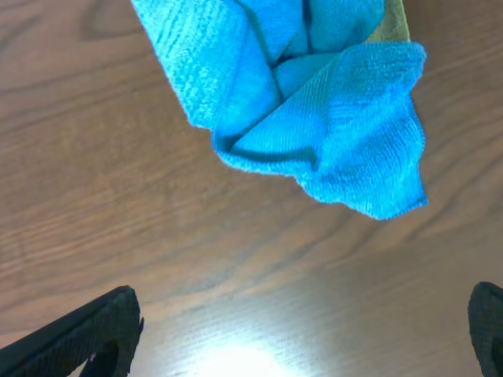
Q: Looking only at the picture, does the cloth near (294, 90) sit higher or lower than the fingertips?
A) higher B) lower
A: A) higher
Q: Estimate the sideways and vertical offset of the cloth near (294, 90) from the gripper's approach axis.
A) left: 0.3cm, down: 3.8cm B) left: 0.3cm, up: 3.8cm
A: B) left: 0.3cm, up: 3.8cm
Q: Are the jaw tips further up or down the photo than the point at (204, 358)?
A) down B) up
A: B) up
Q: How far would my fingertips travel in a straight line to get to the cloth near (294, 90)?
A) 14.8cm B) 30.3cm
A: A) 14.8cm
